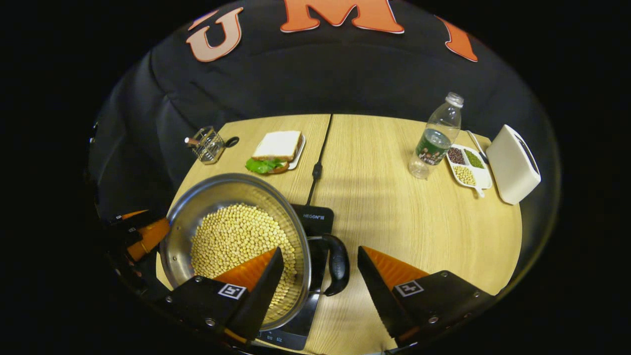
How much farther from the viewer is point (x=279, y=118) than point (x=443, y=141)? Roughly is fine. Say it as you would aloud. three hundred seven millimetres
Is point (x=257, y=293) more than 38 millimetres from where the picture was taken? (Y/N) Y
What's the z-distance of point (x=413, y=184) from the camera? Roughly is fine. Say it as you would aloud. two hundred sixty-eight millimetres
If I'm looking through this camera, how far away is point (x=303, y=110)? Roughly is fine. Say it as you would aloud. four hundred seventy-one millimetres
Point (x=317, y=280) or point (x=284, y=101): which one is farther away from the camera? point (x=284, y=101)
